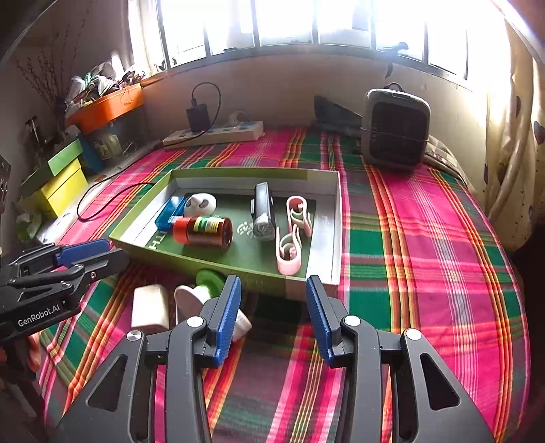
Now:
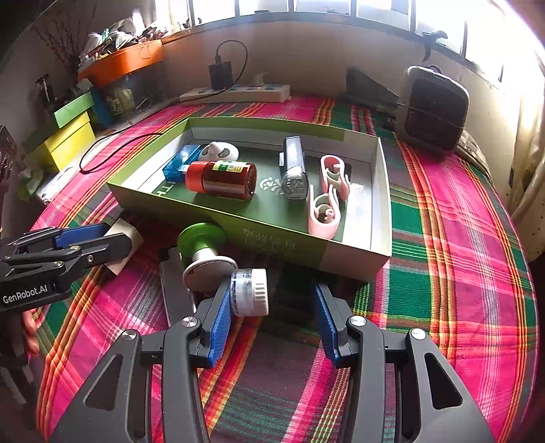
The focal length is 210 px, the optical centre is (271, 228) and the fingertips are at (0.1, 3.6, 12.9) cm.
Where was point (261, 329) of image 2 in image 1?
[244, 348]
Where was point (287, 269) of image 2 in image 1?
[261, 299]
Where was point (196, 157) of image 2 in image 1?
[182, 209]
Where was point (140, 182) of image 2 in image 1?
[135, 234]
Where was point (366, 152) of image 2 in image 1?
[328, 186]
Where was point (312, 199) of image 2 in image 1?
[278, 240]
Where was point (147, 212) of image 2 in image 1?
[144, 261]
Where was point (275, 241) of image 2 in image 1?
[248, 281]
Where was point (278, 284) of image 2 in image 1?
[255, 312]
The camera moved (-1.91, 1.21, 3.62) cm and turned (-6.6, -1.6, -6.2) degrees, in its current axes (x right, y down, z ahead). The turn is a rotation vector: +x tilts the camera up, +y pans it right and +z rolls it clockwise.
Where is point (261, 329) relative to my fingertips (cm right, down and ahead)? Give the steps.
Same point in image 1: (244, 348)
Lens distortion: too large to triangulate
Estimated depth ≈ 11.4 cm
Right of the camera ≈ -0.6 cm
Down from the camera ≈ 5.9 cm
Offset = (right, down, depth) - fingertips = (-0.6, 5.9, 11.4) - (0.1, 3.6, 12.9) = (-0.7, 2.3, -1.5) cm
Between the fingers? no
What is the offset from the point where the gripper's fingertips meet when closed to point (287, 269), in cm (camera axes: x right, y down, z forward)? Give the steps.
Same point in image 1: (261, 299)
Lens distortion: small
Corrected for the turn = (261, 299) rotated by (6.6, 1.6, 6.2) degrees = (261, 272)
Shift in x = 261 - 287 = -26 px
Pixels from centre = 261 - 271 = -10 px
Depth = (focal length · move right - pixels from centre · move ahead) / shift = (210 · (-1.91) - (-10) · 3.62) / (-26) = (-401.1 - (-36.2)) / (-26) = -364.9 / (-26) = 14.0 cm
Right of the camera = (x - centre x) · depth / focal length = (287 - 271) · 14.0 / 210 = 1.1 cm
Down from the camera = (y - centre y) · depth / focal length = (269 - 228) · 14.0 / 210 = 2.7 cm
Offset = (right, down, depth) - fingertips = (1.1, 2.7, 14.0) - (0.1, 3.6, 12.9) = (1.0, -0.9, 1.1) cm
Between the fingers? maybe
